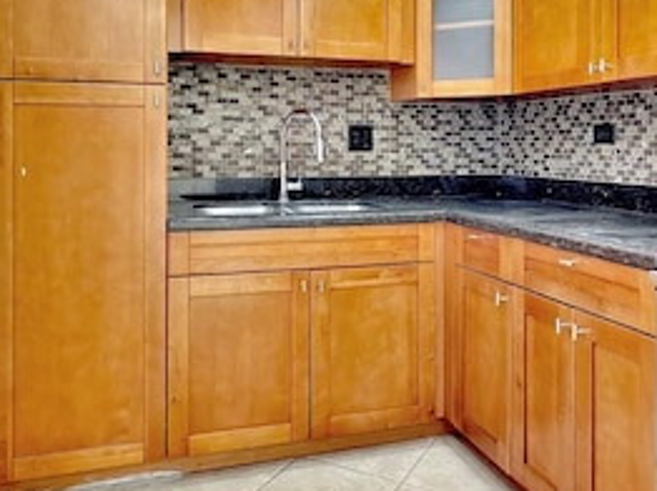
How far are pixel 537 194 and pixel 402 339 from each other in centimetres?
101

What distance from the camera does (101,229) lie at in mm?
2241

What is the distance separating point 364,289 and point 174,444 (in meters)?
0.87

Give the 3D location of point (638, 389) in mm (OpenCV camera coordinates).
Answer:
(770, 340, 1691)

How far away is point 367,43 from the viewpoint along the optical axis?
2.73m

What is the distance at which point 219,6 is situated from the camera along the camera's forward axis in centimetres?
251

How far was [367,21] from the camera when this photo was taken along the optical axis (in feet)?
8.88

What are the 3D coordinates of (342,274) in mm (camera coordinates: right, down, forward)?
(54, 87, 2515)

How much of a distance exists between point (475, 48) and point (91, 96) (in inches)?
61.5

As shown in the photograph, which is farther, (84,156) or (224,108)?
(224,108)

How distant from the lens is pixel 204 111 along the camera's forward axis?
286 centimetres

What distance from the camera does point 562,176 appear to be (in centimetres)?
288

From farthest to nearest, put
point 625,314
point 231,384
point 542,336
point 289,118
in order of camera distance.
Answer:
point 289,118 > point 231,384 > point 542,336 > point 625,314

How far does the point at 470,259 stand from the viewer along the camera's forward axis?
97.3 inches

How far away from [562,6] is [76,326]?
203cm

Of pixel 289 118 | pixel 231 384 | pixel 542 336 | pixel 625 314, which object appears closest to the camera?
pixel 625 314

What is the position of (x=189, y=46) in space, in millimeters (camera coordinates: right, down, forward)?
(-554, -807, 2512)

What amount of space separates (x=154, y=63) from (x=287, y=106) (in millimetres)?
872

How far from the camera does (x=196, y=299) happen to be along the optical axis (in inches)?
93.9

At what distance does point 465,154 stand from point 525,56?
2.77ft

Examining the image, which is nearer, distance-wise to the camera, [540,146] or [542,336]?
[542,336]

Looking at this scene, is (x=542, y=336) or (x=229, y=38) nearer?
(x=542, y=336)

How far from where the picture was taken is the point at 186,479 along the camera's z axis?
2.46 meters
